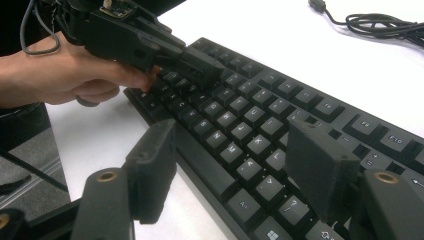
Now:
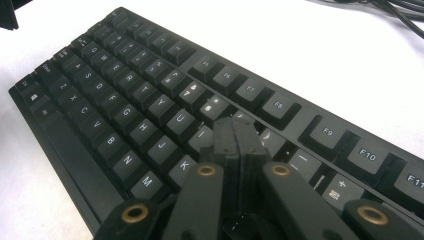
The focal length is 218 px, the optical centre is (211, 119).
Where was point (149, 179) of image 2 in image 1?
[233, 148]
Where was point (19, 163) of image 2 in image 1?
[130, 139]
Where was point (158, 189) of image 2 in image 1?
[240, 154]
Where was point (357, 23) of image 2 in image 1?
[394, 54]
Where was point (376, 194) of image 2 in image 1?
[401, 165]
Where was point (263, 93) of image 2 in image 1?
[316, 98]
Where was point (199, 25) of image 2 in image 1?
[261, 52]
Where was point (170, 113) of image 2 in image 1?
[246, 108]
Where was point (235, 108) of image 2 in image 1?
[294, 107]
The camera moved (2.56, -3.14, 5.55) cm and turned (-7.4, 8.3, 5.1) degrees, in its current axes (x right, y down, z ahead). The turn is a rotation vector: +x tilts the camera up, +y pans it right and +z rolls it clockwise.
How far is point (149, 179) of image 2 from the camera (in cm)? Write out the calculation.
Match in image 1: (233, 148)
Lens distortion: small
Without the rotation = (233, 148) rotated by (7.4, -8.3, -5.1) degrees = (202, 119)
Shift in y = 119 - 179 = -60 px
Pixels from centre = 119 - 119 = 0 px
Depth = (focal length * move down - pixels from centre * move ahead) / shift = (218 * (-3.14) - 0 * 5.55) / (-60) = (-684.52 - 0) / (-60) = -684.52 / (-60) = 11.4 cm
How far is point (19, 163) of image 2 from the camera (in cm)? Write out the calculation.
Match in image 1: (130, 139)
Lens distortion: small
Without the rotation = (130, 139) rotated by (7.4, -8.3, -5.1) degrees = (93, 120)
Shift in x = 93 - 19 = 74 px
Pixels from centre = 93 - 211 = -118 px
Depth = (focal length * move right - pixels from centre * move ahead) / shift = (218 * 2.56 - (-118) * 5.55) / 74 = (558.08 - (-654.9)) / 74 = 1212.98 / 74 = 16.4 cm
